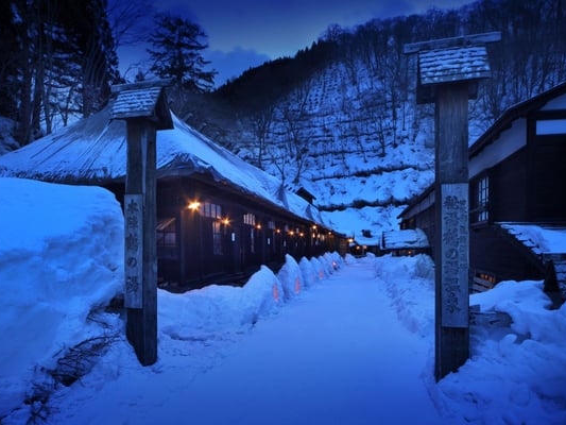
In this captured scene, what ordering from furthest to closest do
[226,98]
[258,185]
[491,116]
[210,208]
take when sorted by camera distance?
[226,98] → [491,116] → [258,185] → [210,208]

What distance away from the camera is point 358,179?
205ft

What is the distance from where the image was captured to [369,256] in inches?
1970

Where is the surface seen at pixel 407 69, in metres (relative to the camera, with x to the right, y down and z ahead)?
(29.33, -33.77, 80.42)

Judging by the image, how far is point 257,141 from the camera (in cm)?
7135

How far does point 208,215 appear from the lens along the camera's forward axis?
10.6m

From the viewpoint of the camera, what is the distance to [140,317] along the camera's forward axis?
461cm

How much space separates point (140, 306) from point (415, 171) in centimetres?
5959

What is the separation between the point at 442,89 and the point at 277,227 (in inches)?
627

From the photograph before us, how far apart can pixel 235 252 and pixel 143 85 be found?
27.2ft

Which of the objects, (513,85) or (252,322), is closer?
(252,322)

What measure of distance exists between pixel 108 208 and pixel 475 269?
38.6ft

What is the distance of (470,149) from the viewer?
11.9 meters

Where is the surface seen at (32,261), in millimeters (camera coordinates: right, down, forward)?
(-2762, 544, 3670)

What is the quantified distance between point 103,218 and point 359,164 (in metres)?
63.7

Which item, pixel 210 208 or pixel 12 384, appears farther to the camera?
pixel 210 208

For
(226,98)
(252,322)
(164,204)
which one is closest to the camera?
(252,322)

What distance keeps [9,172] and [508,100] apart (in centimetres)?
6861

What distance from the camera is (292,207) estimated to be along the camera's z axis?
66.0 ft

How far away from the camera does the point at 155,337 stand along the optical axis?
15.7ft

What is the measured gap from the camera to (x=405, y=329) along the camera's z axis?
21.9 feet

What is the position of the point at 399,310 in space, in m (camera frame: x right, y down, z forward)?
(2.83, 2.38, 8.25)

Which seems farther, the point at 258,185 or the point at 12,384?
the point at 258,185
